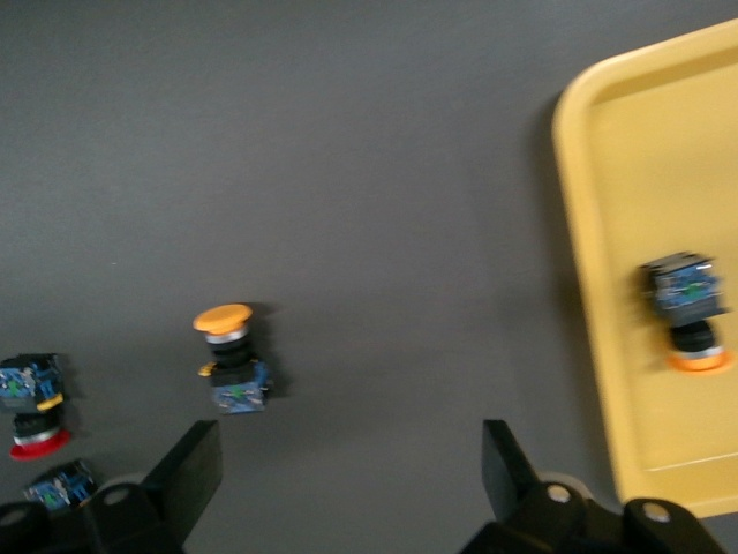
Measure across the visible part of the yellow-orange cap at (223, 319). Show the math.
Physical span ~ 4.0 cm
Endpoints: (196, 329), (251, 310)
Span in pixels = sqrt((251 - 196)**2 + (329 - 310)**2) = 58 px
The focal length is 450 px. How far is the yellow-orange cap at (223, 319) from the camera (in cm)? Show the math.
Distance from the camera = focal length * physical span / span in pixels = 450 * 4.0 / 58 = 31.0 cm
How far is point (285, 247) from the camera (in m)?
0.328
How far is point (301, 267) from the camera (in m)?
0.332
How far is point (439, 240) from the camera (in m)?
0.319
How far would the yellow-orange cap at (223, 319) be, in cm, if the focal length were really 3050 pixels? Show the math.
Distance from the camera = focal length * physical span / span in pixels = 3050 * 4.0 / 58 = 210.3 cm
